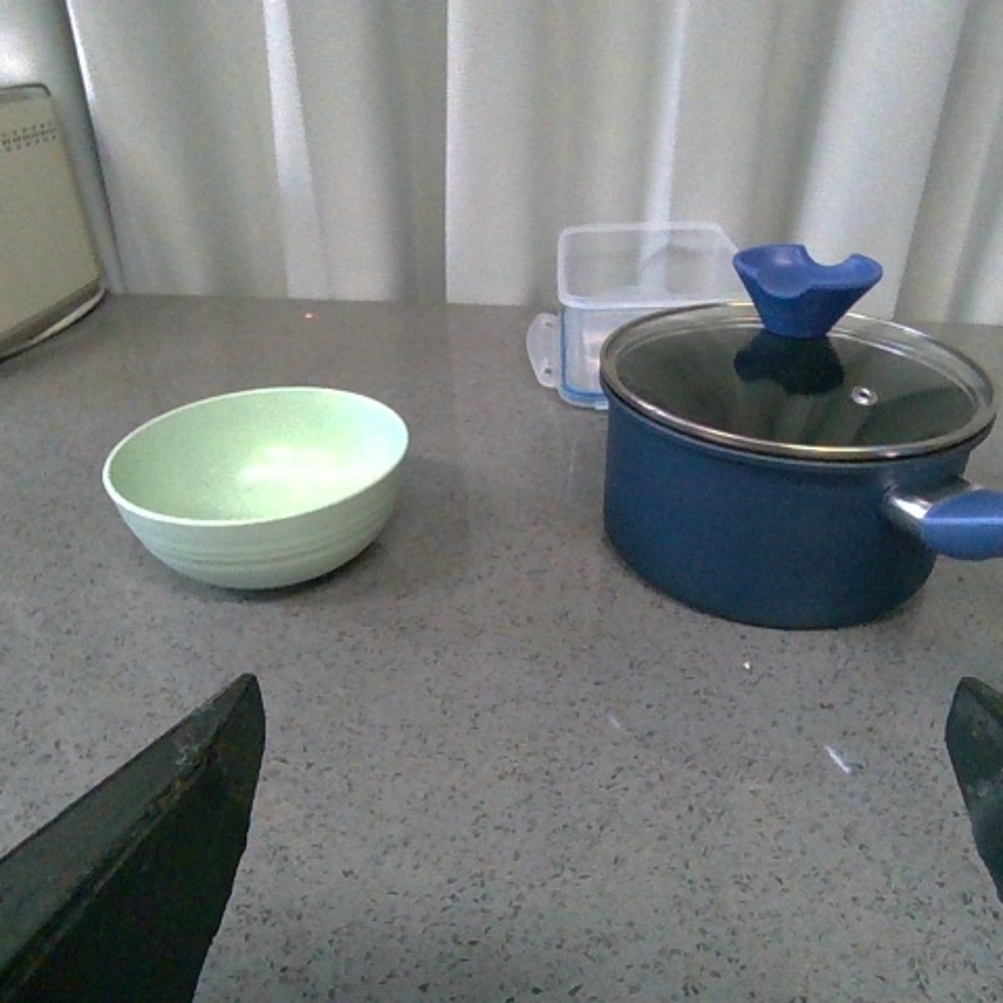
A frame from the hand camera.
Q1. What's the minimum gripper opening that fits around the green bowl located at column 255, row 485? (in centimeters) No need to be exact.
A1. About 12 centimeters

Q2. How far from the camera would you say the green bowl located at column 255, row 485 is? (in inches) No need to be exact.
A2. About 17 inches

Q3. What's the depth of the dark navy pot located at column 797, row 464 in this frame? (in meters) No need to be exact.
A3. About 0.31 meters

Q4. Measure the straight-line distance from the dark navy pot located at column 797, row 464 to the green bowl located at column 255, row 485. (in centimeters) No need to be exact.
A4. About 27 centimeters

